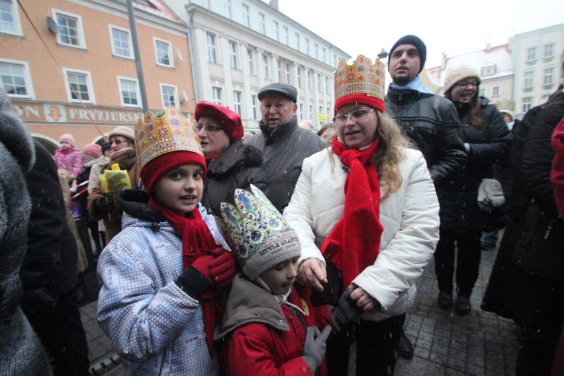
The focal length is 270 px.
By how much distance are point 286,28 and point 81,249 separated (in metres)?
29.7

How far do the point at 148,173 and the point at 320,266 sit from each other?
100 cm

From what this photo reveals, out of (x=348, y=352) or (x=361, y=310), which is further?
(x=348, y=352)

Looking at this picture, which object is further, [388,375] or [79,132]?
[79,132]

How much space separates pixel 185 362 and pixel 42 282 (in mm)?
1127

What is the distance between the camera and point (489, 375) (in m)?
2.09

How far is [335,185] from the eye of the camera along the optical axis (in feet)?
5.53

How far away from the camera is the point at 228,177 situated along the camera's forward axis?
2.10 metres

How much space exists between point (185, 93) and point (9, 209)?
19131mm

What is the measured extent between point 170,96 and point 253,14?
40.1 ft

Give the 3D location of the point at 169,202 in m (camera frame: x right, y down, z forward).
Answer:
(-0.54, 0.07, 1.30)

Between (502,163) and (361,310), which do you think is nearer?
(361,310)

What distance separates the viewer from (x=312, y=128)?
6359mm

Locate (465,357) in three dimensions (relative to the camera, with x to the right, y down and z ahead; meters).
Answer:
(1.54, 1.42, 2.26)

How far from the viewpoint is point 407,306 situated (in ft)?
5.35

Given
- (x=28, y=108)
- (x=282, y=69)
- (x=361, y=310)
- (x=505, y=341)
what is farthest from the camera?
(x=282, y=69)

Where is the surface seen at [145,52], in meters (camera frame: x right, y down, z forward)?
(-8.26, -8.18, 16.28)

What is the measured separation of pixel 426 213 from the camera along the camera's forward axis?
5.00ft

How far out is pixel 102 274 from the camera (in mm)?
1108

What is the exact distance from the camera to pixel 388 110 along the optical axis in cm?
254

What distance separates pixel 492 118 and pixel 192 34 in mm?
20298

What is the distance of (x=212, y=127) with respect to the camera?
2.15 metres

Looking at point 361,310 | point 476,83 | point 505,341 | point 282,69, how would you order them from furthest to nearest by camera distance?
point 282,69, point 476,83, point 505,341, point 361,310
